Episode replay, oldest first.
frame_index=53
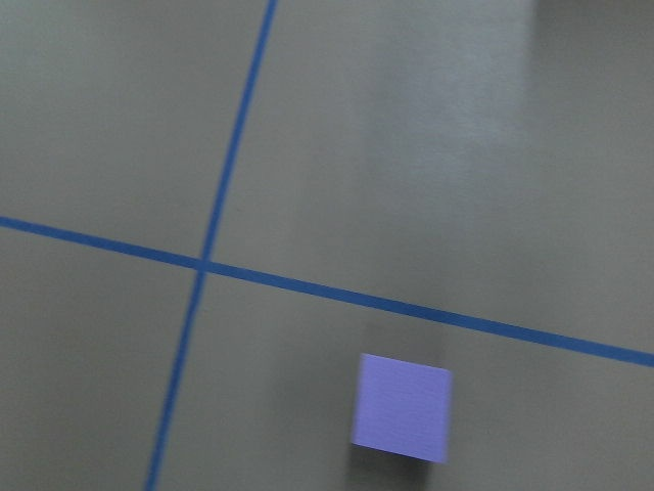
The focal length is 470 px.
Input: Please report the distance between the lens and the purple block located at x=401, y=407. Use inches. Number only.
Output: 12.7
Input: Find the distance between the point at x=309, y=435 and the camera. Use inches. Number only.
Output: 15.1
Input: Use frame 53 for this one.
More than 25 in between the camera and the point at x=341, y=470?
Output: no
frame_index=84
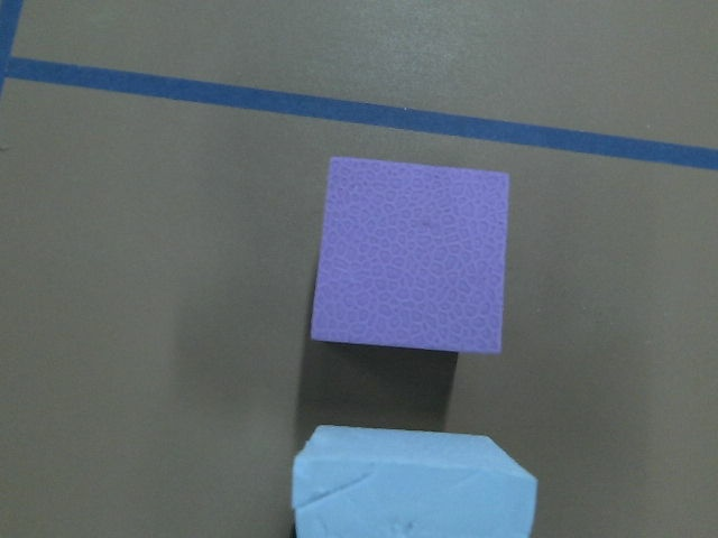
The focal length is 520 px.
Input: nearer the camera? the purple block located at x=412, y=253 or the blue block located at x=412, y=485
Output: blue block
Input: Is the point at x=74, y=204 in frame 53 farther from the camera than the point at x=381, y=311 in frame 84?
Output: yes
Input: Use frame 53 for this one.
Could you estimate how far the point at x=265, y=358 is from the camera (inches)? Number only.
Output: 15.9
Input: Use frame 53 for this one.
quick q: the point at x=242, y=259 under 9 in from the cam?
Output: no
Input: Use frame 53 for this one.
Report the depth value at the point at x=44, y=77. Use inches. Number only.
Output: 19.8
